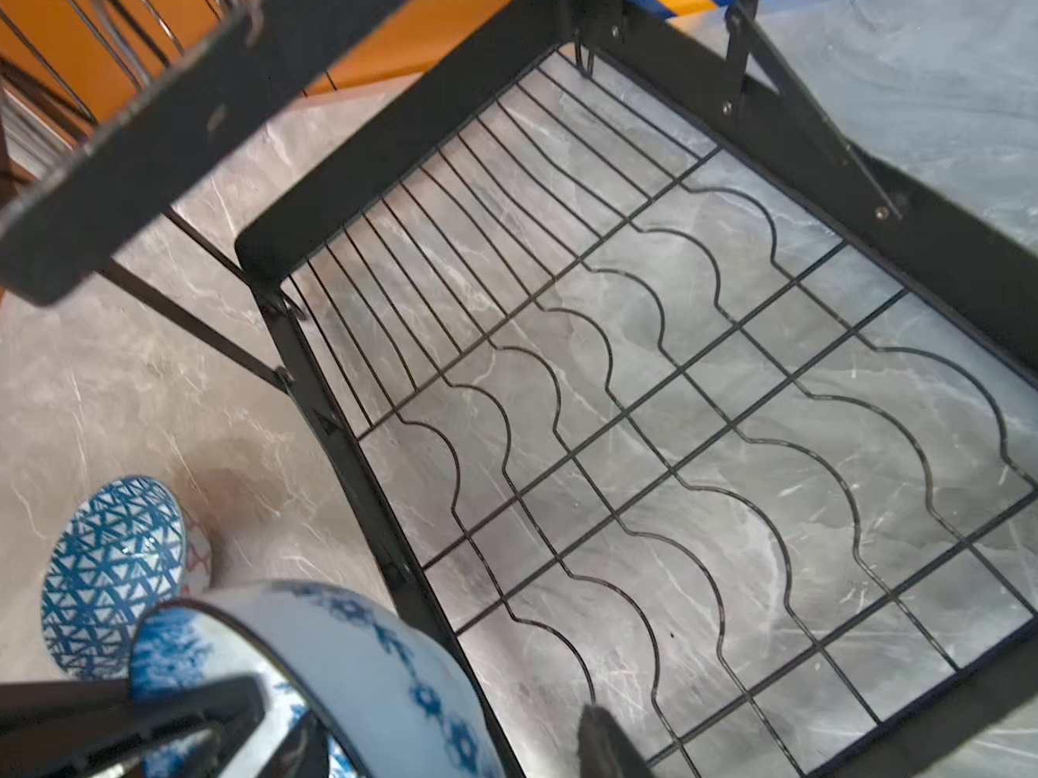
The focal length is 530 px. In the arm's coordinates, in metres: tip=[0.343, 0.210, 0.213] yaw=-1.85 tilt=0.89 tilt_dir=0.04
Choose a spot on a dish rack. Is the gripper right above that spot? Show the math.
Dish rack: at (776, 474)
Spot straight below the gripper: (449, 734)
Offset right in the picture ≈ 0.101 m
Offset up in the picture ≈ 0.089 m
Picture right, in the arm's axes = (cos(yaw), sin(yaw)) = (cos(-1.85), sin(-1.85)) = (-0.276, -0.961)
Picture up, in the arm's axes = (-sin(yaw), cos(yaw)) = (0.961, -0.276)
Move = offset right × picture right + offset up × picture up = 0.101 × (-0.276, -0.961) + 0.089 × (0.961, -0.276) = (0.058, -0.122) m
Target = tip + move = (0.343, 0.210) + (0.058, -0.122) = (0.401, 0.088) m
Length of the move = √(0.058² + (-0.122)²) = 0.135 m
Lined up (within 0.02 m)? 0.135 ≥ 0.02, so no
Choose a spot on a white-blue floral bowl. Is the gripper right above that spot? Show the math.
White-blue floral bowl: at (130, 558)
Spot straight below the gripper: (449, 734)
Offset right in the picture ≈ -0.307 m
Offset up in the picture ≈ 0.071 m
Picture right, in the arm's axes = (cos(yaw), sin(yaw)) = (cos(-1.85), sin(-1.85)) = (-0.276, -0.961)
Picture up, in the arm's axes = (-sin(yaw), cos(yaw)) = (0.961, -0.276)
Move = offset right × picture right + offset up × picture up = -0.307 × (-0.276, -0.961) + 0.071 × (0.961, -0.276) = (0.153, 0.275) m
Target = tip + move = (0.343, 0.210) + (0.153, 0.275) = (0.496, 0.485) m
Length of the move = √(0.153² + 0.275²) = 0.315 m
Lined up (within 0.02 m)? 0.315 ≥ 0.02, so no
